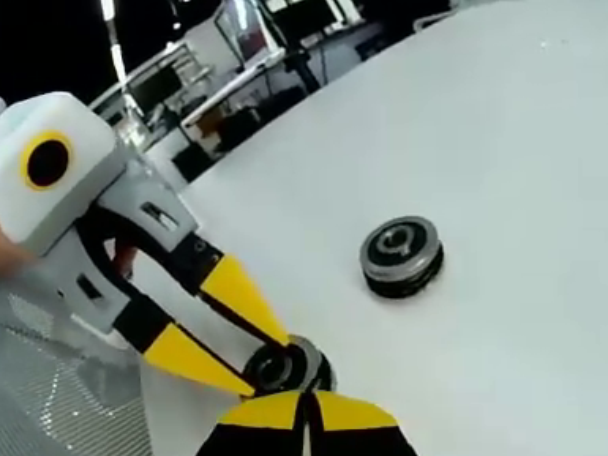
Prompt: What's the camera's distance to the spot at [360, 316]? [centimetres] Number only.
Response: 16.2

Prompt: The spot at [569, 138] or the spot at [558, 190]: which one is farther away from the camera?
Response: spot at [569, 138]

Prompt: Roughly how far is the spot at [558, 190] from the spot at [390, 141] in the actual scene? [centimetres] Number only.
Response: 17.6

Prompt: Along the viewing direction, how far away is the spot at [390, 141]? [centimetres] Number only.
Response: 30.1

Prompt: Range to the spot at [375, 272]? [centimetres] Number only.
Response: 15.5

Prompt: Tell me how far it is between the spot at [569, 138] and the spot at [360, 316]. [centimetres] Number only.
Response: 18.9

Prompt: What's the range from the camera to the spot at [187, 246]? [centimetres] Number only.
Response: 14.9

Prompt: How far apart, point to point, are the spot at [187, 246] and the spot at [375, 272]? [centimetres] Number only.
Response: 8.9

